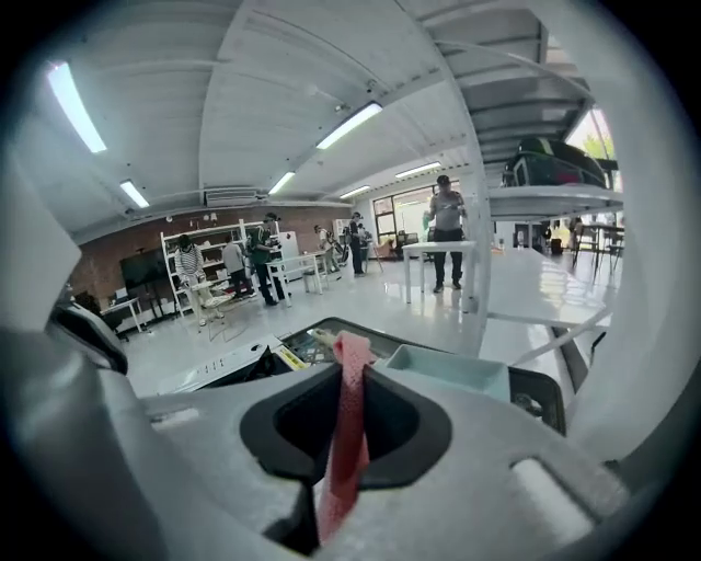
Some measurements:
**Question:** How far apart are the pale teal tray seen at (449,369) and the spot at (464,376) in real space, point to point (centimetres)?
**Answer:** 3.0 cm

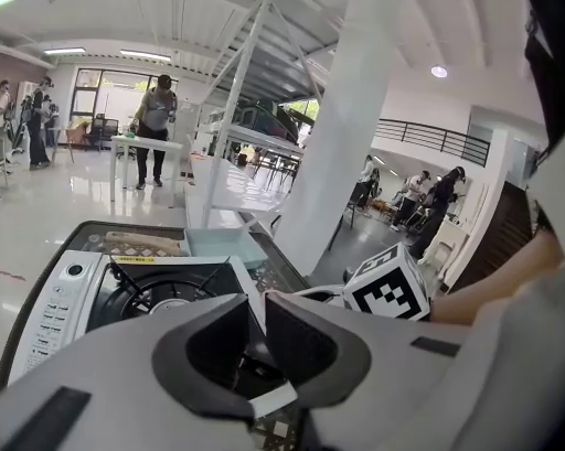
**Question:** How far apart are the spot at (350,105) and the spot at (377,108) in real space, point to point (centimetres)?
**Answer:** 19.0 cm

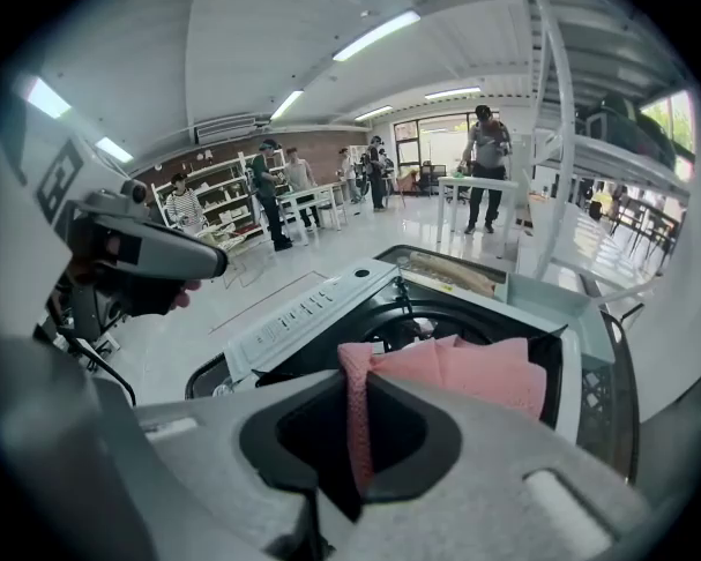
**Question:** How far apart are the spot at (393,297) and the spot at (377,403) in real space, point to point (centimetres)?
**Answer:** 13.8 cm

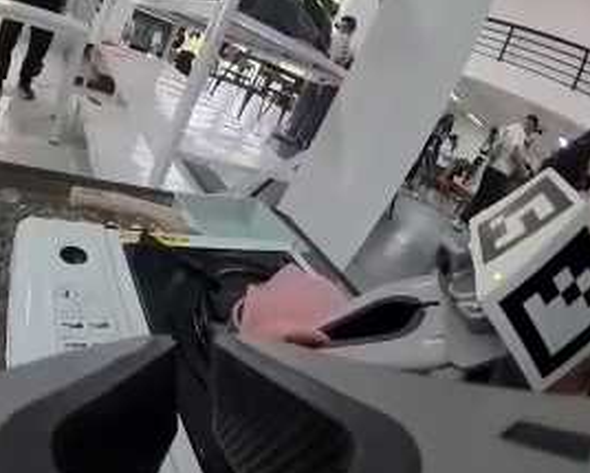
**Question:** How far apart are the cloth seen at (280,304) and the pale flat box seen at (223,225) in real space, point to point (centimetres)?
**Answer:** 32.9 cm

